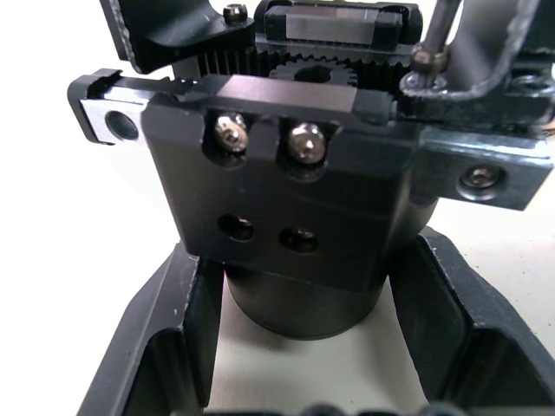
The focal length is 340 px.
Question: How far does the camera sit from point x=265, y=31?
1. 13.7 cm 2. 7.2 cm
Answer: 2.

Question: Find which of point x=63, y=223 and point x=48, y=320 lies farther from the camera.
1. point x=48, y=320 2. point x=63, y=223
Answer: 2.

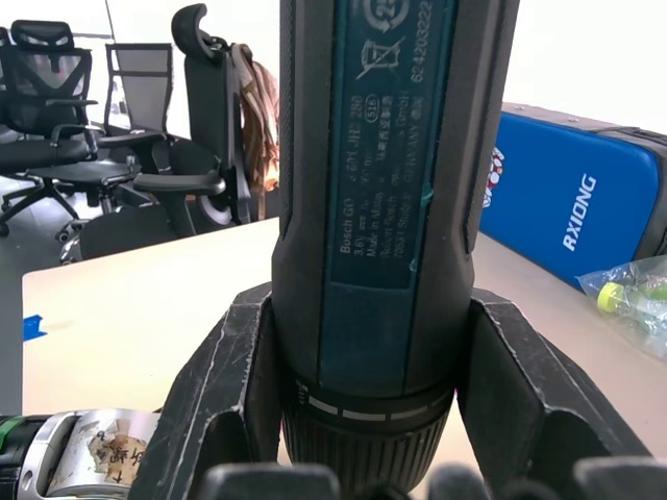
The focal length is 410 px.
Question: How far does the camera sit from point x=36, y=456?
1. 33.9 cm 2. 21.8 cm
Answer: 2.

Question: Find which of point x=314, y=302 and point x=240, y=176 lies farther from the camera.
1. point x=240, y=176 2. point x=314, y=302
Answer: 1.

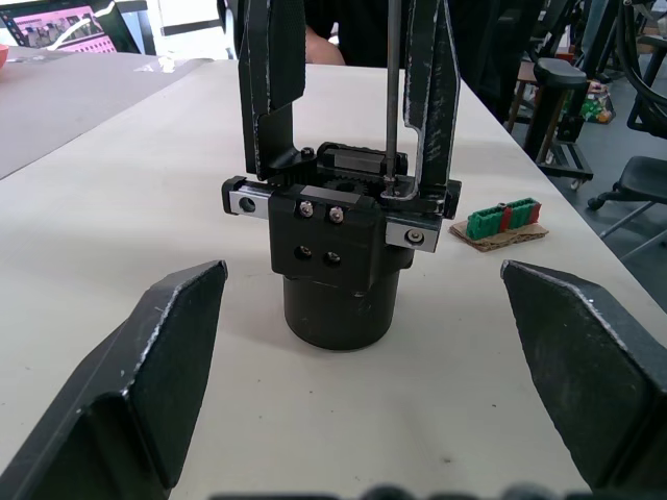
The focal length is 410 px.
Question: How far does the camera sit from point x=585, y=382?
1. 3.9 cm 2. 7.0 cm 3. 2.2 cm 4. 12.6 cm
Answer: 2.

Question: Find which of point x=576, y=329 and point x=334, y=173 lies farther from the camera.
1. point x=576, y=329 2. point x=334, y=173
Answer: 2.

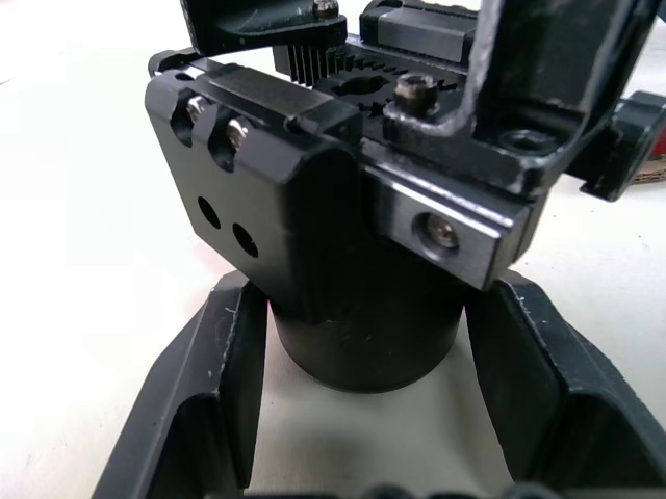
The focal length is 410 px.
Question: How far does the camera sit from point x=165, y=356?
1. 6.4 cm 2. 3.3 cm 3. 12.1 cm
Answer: 1.

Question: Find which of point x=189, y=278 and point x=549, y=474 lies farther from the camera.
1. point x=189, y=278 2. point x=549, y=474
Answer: 1.

